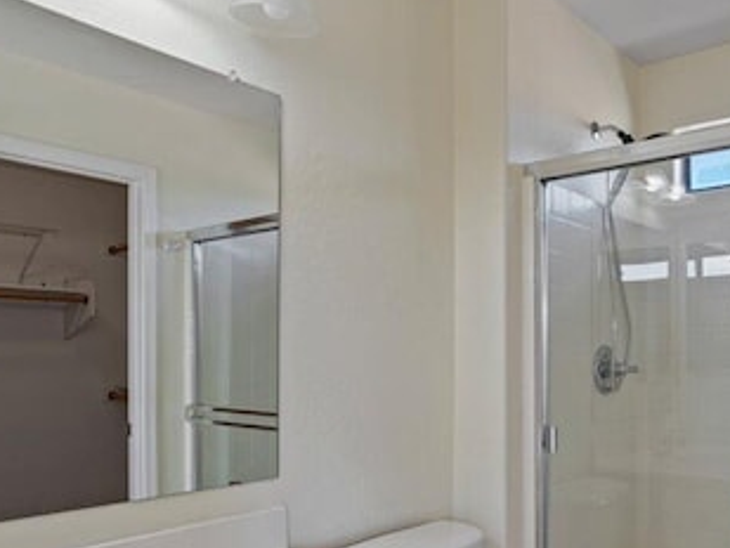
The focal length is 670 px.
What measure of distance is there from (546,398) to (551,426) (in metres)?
0.09

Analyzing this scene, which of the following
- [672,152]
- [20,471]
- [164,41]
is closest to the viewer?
[20,471]

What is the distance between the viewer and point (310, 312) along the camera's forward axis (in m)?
1.73

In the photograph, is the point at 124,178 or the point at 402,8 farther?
the point at 402,8

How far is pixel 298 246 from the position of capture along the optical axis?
5.64 ft

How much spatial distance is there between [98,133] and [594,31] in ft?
5.80

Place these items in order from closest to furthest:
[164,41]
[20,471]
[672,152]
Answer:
[20,471]
[164,41]
[672,152]

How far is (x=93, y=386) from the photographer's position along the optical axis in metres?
1.42

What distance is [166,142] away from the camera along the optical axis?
1.56 m

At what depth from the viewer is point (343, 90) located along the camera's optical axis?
1.86 metres

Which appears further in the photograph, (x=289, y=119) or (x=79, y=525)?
(x=289, y=119)

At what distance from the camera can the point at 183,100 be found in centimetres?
158

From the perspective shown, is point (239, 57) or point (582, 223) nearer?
point (239, 57)

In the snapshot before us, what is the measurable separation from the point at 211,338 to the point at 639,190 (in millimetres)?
1465

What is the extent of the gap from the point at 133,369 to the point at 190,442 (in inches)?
7.5

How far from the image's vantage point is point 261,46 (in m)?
1.68

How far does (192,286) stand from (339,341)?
40 centimetres

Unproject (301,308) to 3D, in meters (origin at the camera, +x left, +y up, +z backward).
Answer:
(0.14, -0.09, -1.71)

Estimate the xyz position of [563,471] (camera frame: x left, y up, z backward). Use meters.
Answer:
(-0.65, -0.64, -2.04)

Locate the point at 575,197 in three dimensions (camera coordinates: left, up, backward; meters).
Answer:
(-0.70, 0.25, -2.17)

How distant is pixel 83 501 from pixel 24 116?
2.32ft

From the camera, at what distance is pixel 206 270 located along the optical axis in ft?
5.19

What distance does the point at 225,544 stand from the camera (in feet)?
4.76
